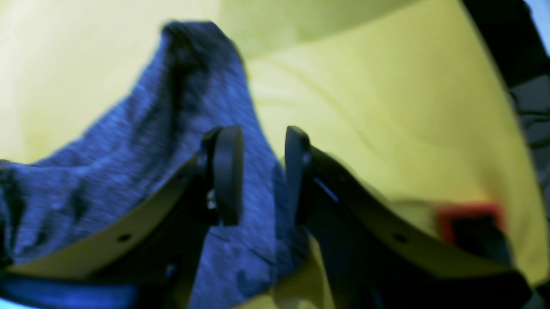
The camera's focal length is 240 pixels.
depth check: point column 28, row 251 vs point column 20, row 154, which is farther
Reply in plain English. Looks like point column 20, row 154.
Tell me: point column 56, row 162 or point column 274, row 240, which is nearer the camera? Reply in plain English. Point column 274, row 240 is in front.
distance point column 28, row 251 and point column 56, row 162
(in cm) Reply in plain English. roughly 8.1 cm
